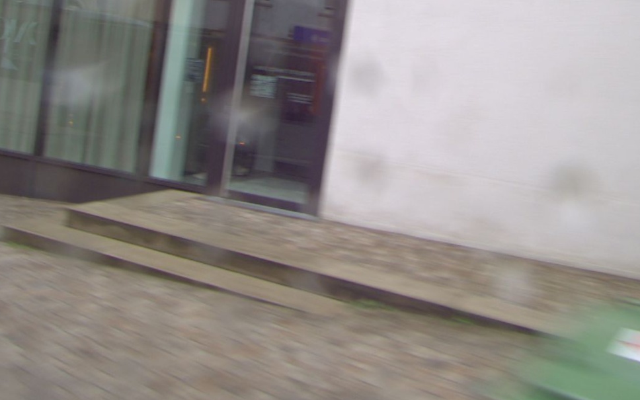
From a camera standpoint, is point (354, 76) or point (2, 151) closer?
point (354, 76)

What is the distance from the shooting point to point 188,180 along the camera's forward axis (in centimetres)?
858

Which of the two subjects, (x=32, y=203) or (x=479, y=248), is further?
(x=32, y=203)

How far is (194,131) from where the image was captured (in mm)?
8996

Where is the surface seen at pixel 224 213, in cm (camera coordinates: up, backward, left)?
(-11, -653, 92)

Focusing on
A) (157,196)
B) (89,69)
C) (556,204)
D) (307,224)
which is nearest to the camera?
(556,204)

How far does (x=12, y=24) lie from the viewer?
8.45 m

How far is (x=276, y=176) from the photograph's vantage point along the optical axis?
10.6 metres

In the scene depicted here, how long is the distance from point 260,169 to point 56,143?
11.0ft

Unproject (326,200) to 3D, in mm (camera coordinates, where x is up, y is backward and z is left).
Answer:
(2, -6903, -76)

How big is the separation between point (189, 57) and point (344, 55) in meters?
2.10

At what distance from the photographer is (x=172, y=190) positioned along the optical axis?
24.8ft

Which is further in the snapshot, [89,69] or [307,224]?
[89,69]

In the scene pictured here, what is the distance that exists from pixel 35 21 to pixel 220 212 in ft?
12.8

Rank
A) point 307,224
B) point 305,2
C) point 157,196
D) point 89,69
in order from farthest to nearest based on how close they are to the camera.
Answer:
1. point 305,2
2. point 89,69
3. point 157,196
4. point 307,224

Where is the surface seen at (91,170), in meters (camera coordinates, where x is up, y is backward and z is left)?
(0.35, -7.86, 2.61)

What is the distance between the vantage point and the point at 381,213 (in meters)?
6.76

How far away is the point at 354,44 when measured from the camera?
6716 millimetres

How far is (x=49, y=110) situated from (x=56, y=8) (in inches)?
45.4

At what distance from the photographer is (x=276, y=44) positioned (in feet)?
35.1

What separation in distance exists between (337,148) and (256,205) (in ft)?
3.65

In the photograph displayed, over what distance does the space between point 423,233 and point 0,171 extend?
5128 millimetres

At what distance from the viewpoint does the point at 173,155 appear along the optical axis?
25.9 ft
